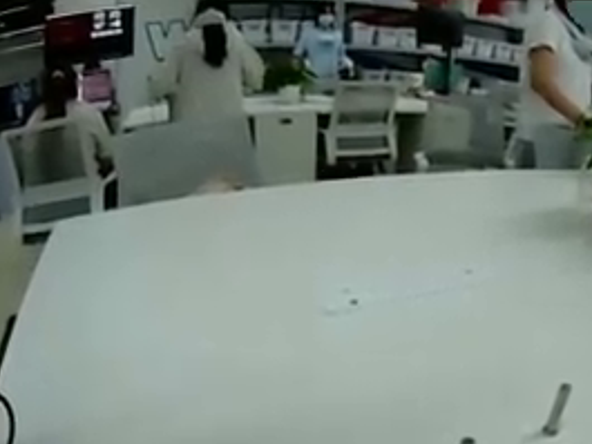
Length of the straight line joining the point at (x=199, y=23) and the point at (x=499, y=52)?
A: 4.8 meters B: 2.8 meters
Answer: A
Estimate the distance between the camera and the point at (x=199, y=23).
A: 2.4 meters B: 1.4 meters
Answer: A
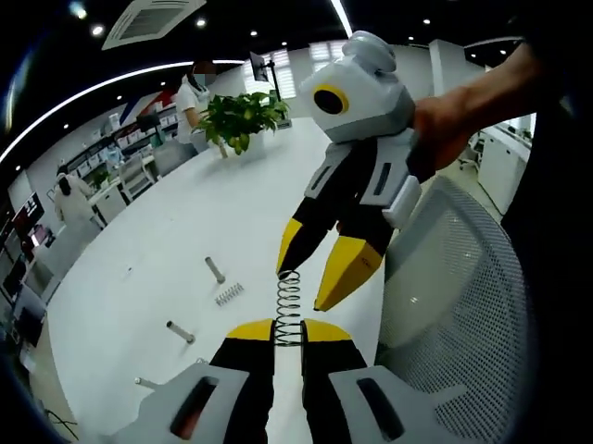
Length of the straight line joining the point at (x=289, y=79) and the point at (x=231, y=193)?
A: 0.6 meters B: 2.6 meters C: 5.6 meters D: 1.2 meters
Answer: C
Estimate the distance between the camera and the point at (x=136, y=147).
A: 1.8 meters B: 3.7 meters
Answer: B
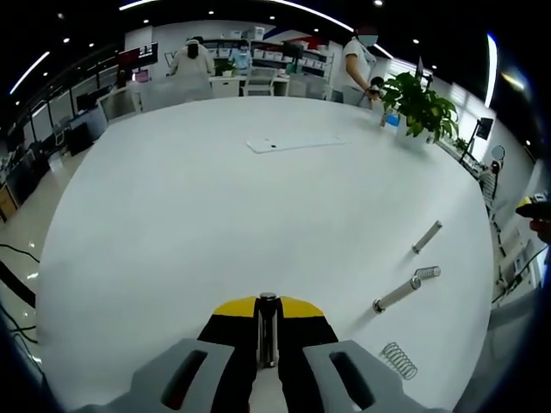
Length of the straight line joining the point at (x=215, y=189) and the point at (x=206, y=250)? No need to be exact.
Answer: 0.1 meters
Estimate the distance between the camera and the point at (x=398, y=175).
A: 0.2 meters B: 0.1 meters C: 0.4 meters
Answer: C
